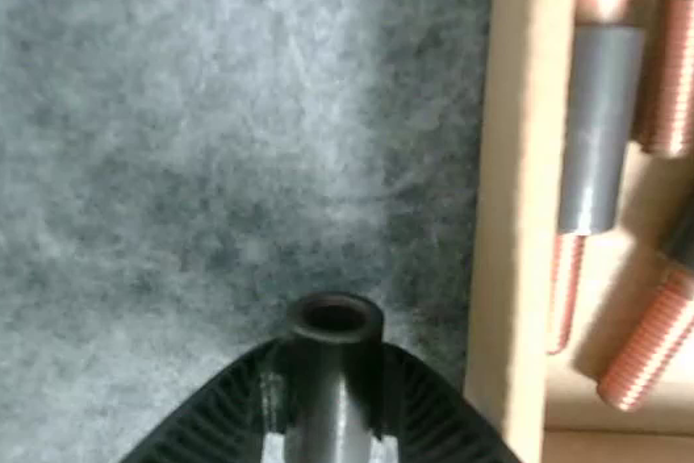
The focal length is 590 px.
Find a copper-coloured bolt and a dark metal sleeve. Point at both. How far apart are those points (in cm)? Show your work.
Copper-coloured bolt: at (684, 295), depth ≈ 11.5 cm
Dark metal sleeve: at (607, 50), depth ≈ 10.1 cm
Offset in the image plane ≈ 4.7 cm
Depth offset = 11.5 - 10.1 = 1.4 cm
Distance = √(offset in the image plane² + depth offset²) = √(4.7² + 1.4²) = 4.9 cm
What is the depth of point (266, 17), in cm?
12.0
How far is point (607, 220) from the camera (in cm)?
11.2
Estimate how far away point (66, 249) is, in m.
0.133
